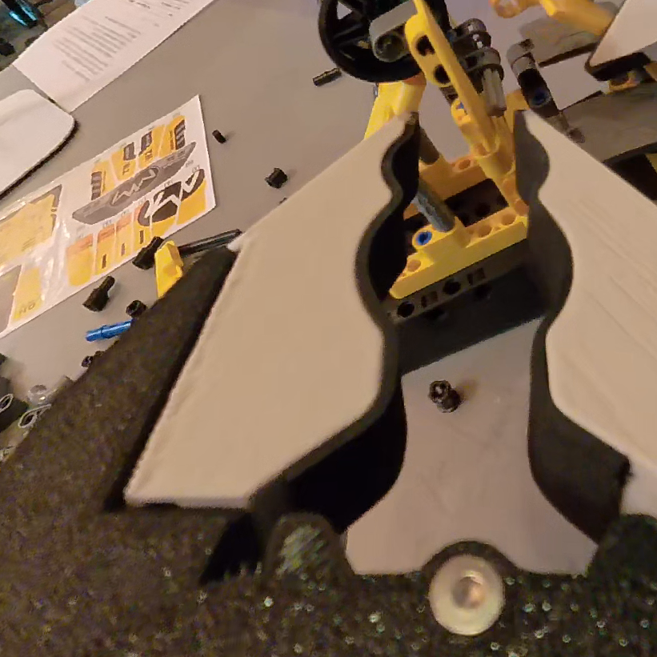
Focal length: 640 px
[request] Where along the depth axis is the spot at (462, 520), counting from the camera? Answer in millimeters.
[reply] 184 millimeters.
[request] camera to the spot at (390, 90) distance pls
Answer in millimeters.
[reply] About 163 millimeters from the camera.
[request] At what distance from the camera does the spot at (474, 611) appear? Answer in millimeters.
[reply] The camera is 58 millimeters from the spot at (474, 611).
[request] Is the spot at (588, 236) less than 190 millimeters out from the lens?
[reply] yes
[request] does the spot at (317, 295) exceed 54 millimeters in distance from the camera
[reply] yes
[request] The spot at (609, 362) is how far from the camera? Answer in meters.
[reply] That's 0.074 meters.
